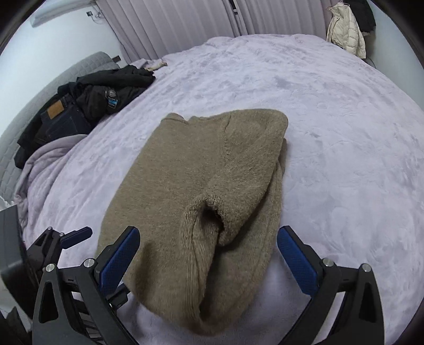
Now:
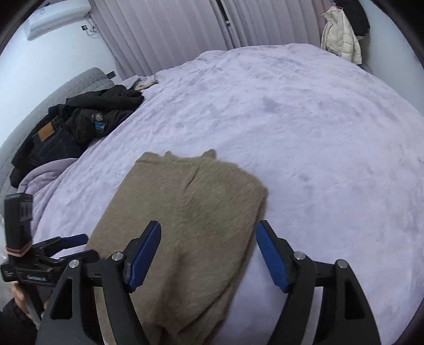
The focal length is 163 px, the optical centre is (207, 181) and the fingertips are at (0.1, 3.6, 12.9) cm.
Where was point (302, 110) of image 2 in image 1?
[310, 88]
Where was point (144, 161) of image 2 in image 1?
[172, 119]
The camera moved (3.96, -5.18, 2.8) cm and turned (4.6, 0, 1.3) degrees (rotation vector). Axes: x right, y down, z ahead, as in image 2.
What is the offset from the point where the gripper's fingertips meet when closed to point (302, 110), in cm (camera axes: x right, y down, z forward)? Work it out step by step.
Match in image 1: (310, 88)
Lens distortion: too large to triangulate
Depth ≈ 24.4 cm
Right of the camera ≈ 17.7 cm
Down from the camera ≈ -13.2 cm
Offset = (right, down, depth) - fingertips = (17.7, -13.2, 24.4) - (0.1, 3.6, 12.9) = (17.6, -16.8, 11.5) cm
Would the fingertips close on that exact spot? no
